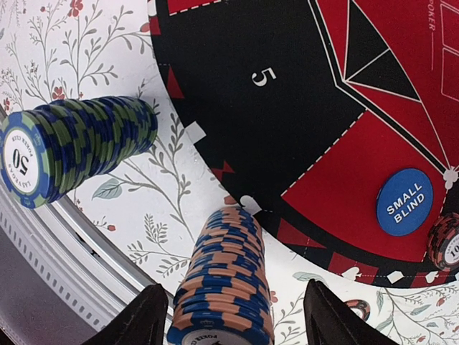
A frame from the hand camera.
Operator: Q: how far are the fingertips from the blue disc seen at [405, 198], in centimeters?
Robot: 12.9
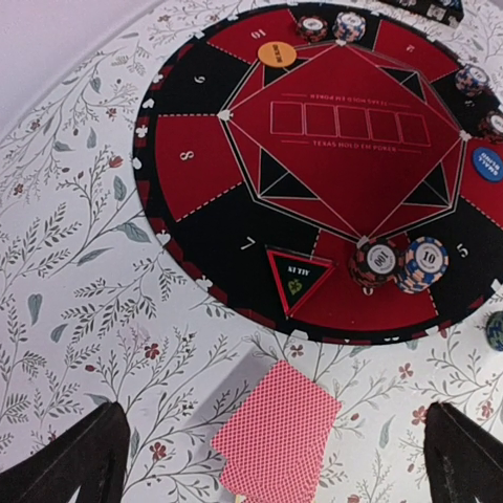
Operator: Q: how far are the fingertips from the blue disc seen at [488, 162], in centimeters?
Robot: 40.7
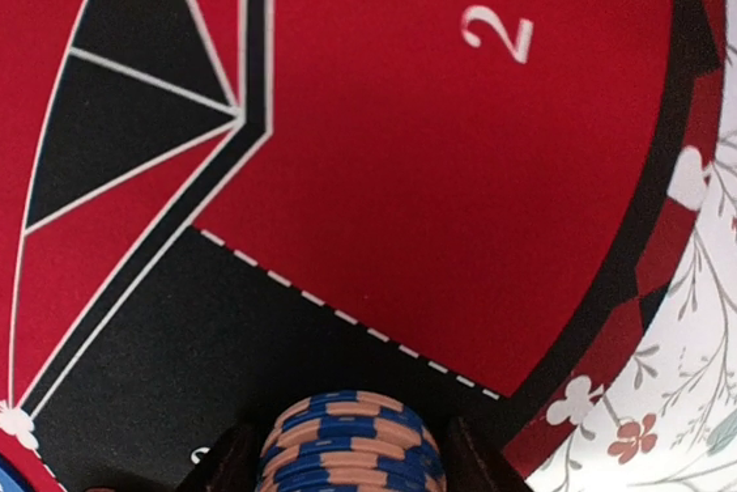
Operator: Q: how far are the fingertips from the blue disc seen at [3, 487], in centimeters?
Robot: 12.0
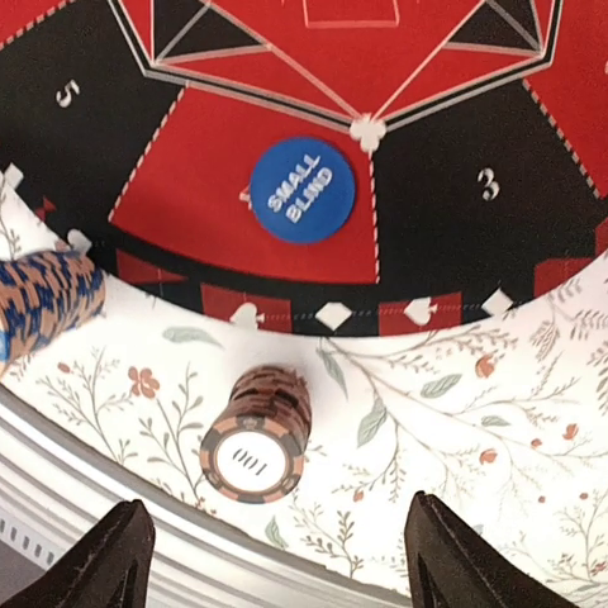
Operator: Q: how far are the fingertips from the blue disc, in centimeters?
Robot: 14.5
